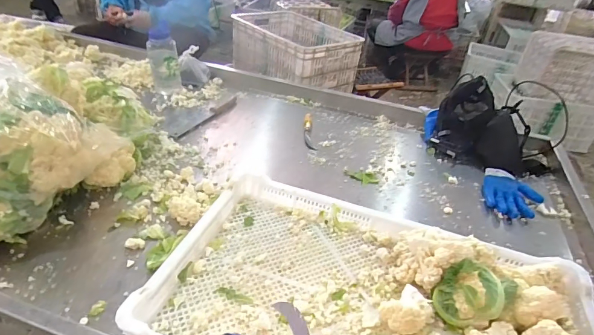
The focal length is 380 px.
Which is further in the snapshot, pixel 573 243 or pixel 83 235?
pixel 573 243

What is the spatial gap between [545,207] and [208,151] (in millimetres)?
849

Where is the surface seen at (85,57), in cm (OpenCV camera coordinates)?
(-73.6, -38.1, 132.9)

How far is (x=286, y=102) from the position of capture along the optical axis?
1.280 metres

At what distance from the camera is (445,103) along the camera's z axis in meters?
1.112

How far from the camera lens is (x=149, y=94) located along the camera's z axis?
1230 millimetres

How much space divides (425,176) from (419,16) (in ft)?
4.614

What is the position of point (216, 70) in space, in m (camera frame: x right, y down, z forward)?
(-0.293, -0.352, 1.386)

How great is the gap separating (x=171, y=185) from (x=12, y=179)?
0.300 metres

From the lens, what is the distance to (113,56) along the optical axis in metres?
1.405

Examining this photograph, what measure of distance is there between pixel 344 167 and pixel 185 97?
1.901ft

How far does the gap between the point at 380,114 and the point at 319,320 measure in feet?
2.642

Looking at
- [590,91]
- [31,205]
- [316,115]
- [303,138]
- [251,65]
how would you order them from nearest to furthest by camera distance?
[31,205], [303,138], [316,115], [251,65], [590,91]

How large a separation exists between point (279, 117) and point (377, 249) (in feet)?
1.902

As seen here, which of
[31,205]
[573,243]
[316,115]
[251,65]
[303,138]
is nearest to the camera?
[31,205]

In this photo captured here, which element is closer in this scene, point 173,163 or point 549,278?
point 549,278

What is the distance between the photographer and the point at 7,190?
64.9 centimetres

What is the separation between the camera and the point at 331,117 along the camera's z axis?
4.047 feet

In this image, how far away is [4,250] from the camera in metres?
0.692

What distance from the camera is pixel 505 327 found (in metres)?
0.616

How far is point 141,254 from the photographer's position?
716mm

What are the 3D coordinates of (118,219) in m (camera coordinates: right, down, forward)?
(-0.366, 0.107, 0.780)

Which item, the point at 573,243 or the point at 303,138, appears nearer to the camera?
the point at 573,243
